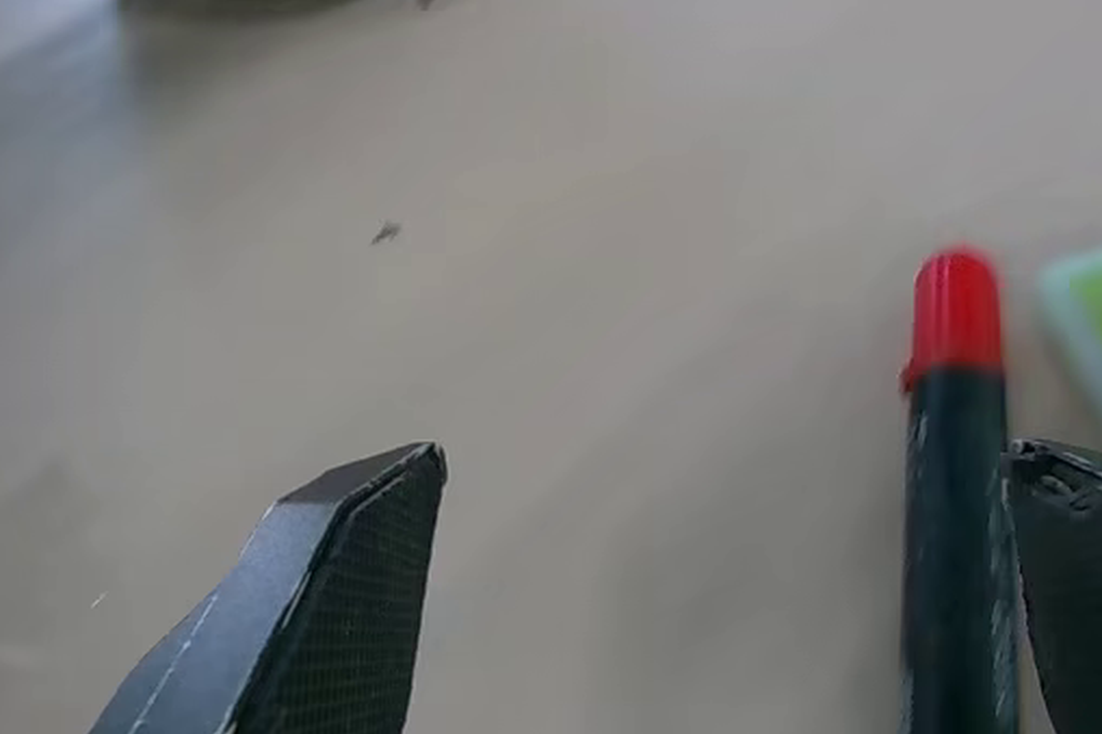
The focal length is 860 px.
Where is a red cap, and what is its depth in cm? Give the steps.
Location: (953, 289)
Opposite edges: (914, 319), (999, 319)
Size in pixels = 999 - 914 = 85 px
Real size ≈ 1.5 cm
Depth = focal length * real size / size in pixels = 860 * 1.5 / 85 = 15.2 cm
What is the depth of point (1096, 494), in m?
0.080
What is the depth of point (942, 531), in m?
0.137
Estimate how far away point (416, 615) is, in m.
0.092
